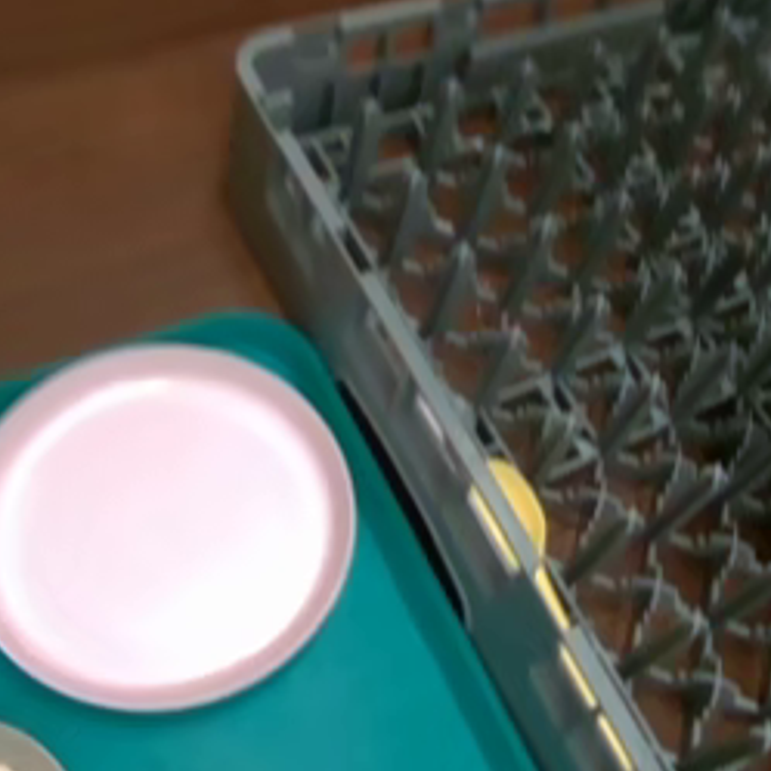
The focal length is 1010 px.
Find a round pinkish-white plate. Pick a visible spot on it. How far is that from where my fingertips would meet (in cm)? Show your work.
Where the fingertips would meet: pixel (420, 702), depth: about 9.5 cm
Round pinkish-white plate: pixel (162, 512), depth: about 50.3 cm
Ahead = object depth - fingertip depth = 50.3 - 9.5 = 40.8 cm
Right of the fingertips: about -13.3 cm
Down from the fingertips: about 4.9 cm
Distance = sqrt(ahead^2 + right^2 + down^2) = sqrt(40.8^2 + (-13.3)^2 + 4.9^2) = 43.2 cm
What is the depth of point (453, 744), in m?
0.476
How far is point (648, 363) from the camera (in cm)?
59.9
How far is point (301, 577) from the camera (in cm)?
49.8
